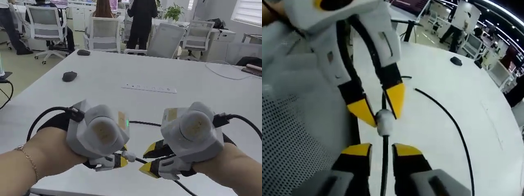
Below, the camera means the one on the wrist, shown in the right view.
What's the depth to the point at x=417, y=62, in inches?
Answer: 18.9 inches
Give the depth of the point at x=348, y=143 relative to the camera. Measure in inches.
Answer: 8.5 inches
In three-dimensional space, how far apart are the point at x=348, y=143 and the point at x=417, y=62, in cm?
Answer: 41.3 centimetres
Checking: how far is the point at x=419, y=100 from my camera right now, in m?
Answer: 0.340 metres
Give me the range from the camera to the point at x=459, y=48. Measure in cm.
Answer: 258.9 centimetres
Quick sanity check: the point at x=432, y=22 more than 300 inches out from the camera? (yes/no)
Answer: no
